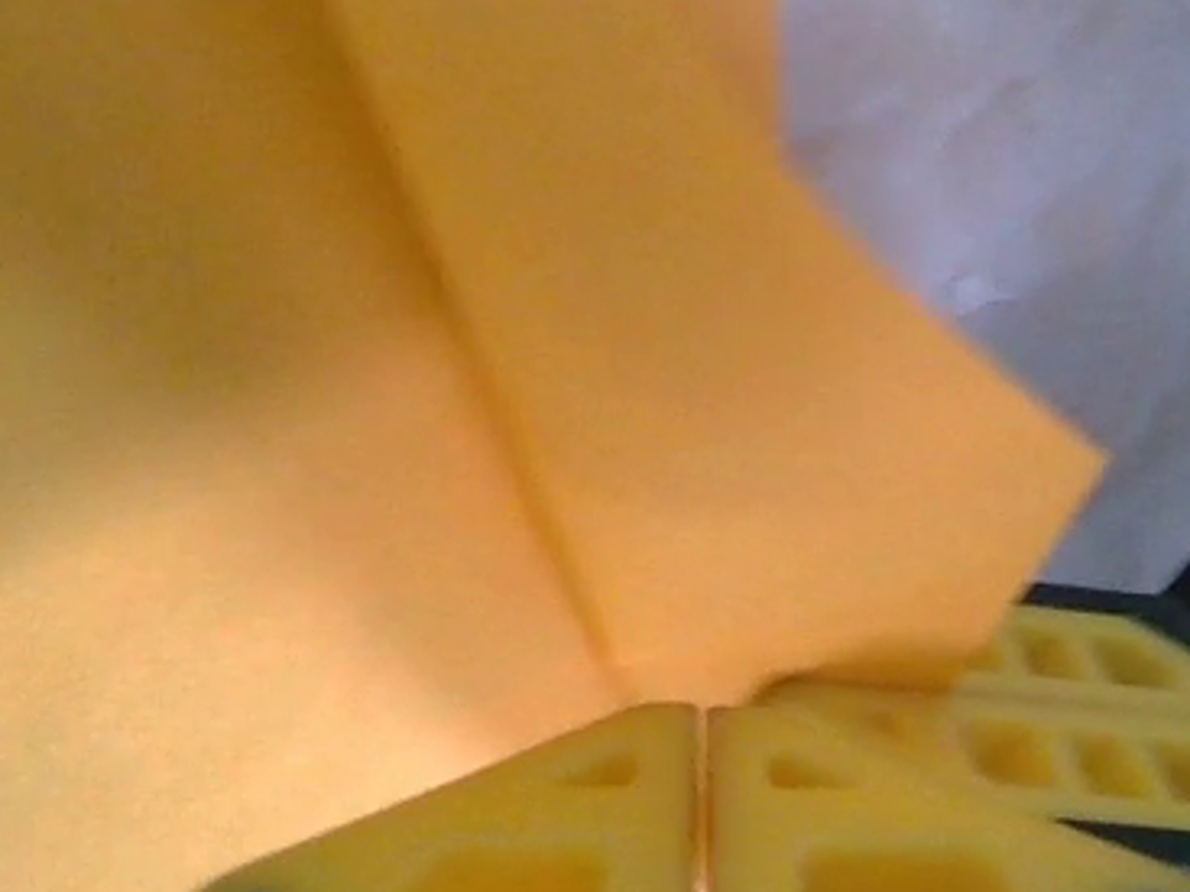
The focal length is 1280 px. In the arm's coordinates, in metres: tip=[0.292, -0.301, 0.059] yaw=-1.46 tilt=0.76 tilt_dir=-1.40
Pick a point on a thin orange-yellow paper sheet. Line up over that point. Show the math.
Thin orange-yellow paper sheet: at (76, 381)
Going straight down, the gripper lands at: (382, 519)
Offset right in the image ≈ -0.025 m
Offset up in the image ≈ 0.024 m
Image right, in the arm's axes = (cos(yaw), sin(yaw)) = (cos(-1.46), sin(-1.46)) = (0.111, -0.994)
Image up, in the arm's axes = (-sin(yaw), cos(yaw)) = (0.994, 0.111)
Move = offset right × image right + offset up × image up = -0.025 × (0.111, -0.994) + 0.024 × (0.994, 0.111) = (0.021, 0.028) m
Target = tip + move = (0.292, -0.301) + (0.021, 0.028) = (0.313, -0.273) m
Length of the move = √(0.021² + 0.028²) = 0.035 m
Lined up already (within 0.02 m)? 0.035 ≥ 0.02, so no
